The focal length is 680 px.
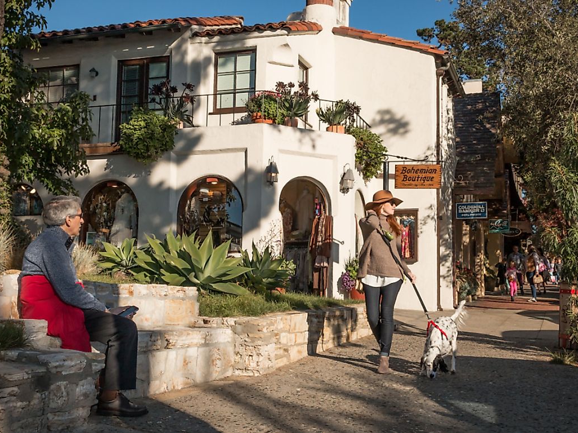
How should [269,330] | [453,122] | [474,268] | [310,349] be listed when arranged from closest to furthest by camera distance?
[269,330] → [310,349] → [453,122] → [474,268]

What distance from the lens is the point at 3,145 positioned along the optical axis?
424 inches

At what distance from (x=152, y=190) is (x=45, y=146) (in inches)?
130

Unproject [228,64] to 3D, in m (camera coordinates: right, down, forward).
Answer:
(-1.46, -3.64, 16.31)

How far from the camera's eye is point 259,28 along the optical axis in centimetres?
1566

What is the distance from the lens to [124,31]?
53.6 ft

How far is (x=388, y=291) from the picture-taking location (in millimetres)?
7345

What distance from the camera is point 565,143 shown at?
842 centimetres

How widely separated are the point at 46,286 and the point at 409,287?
45.0 ft

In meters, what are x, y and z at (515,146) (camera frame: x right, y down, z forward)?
(6.08, -1.88, 18.18)

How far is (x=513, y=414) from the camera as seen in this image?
5461 mm

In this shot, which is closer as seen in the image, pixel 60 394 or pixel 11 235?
pixel 60 394

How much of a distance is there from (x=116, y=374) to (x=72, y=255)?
374 cm

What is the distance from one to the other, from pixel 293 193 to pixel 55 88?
22.4ft

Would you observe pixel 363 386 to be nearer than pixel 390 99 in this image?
Yes

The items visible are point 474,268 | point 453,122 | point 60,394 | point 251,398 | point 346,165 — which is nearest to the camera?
point 60,394

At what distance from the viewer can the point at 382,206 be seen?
7864 mm

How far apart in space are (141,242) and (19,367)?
11.6 m

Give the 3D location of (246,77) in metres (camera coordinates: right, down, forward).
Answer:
(-1.00, -3.31, 16.12)

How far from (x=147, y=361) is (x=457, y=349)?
197 inches

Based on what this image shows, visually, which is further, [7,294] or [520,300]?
[520,300]

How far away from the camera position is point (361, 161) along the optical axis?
1643 centimetres

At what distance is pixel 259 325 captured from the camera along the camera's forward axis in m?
7.39
